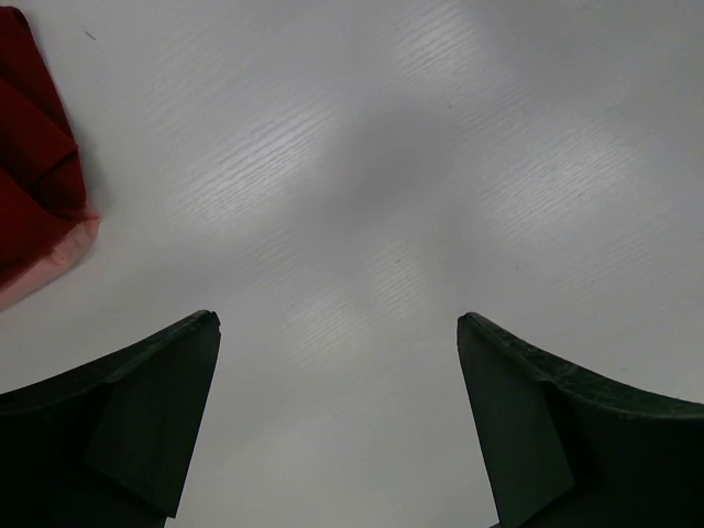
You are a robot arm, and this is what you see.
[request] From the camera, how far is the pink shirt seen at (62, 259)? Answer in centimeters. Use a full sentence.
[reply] The z-distance from the camera to the pink shirt seen at (62, 259) is 25.6 cm.
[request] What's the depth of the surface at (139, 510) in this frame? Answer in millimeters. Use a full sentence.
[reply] The camera sees the surface at (139, 510) at a depth of 95 mm.
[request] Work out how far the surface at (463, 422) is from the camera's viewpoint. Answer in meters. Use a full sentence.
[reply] Measured from the camera, the surface at (463, 422) is 0.323 m away.
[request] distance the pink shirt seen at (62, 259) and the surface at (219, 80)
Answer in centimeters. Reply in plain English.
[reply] Straight-line distance, the pink shirt seen at (62, 259) to the surface at (219, 80): 14.3 cm.
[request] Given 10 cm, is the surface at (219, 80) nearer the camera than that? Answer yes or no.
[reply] no
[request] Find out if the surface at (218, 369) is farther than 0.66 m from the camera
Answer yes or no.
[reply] no
